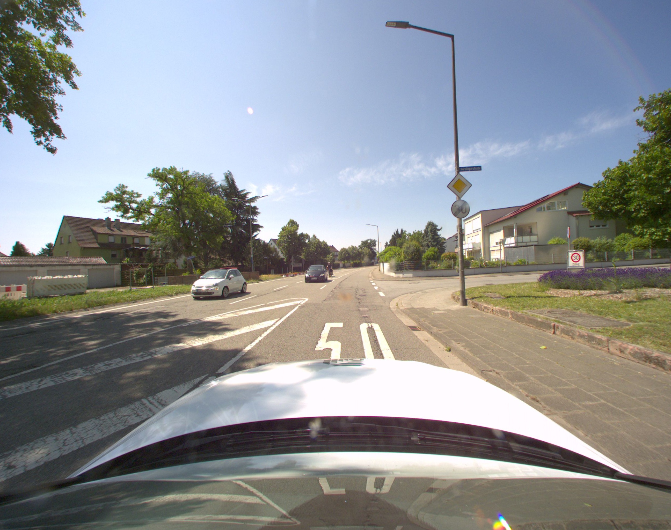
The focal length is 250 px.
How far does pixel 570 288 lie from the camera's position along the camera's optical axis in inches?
318

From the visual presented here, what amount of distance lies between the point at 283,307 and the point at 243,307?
155 centimetres

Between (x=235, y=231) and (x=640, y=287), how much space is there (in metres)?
44.7

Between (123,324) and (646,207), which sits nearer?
(123,324)

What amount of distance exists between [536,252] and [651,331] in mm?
25291

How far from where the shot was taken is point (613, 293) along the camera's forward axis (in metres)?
6.58

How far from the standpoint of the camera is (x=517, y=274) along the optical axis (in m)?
20.9

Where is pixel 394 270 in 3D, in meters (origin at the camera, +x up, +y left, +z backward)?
(-0.67, -5.55, -25.72)

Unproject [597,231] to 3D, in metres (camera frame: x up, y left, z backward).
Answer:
(3.86, -31.21, -30.50)

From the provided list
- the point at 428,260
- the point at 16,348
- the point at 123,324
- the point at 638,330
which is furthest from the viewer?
the point at 428,260

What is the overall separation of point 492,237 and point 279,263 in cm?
4041

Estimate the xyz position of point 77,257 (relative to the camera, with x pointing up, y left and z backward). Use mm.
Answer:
(980, 43236, -41283)

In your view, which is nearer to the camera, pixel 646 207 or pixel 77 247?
pixel 646 207

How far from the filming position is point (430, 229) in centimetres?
6967

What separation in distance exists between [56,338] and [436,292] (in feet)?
41.3

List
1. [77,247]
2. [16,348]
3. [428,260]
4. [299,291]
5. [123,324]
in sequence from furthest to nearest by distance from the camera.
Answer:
[77,247] > [428,260] > [299,291] > [123,324] > [16,348]

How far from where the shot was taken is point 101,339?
5.54 m

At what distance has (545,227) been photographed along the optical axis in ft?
106

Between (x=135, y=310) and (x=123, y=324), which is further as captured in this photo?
(x=135, y=310)

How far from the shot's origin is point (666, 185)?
334 inches

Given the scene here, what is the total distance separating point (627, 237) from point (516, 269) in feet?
55.8

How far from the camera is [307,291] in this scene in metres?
15.0

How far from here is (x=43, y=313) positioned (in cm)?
859
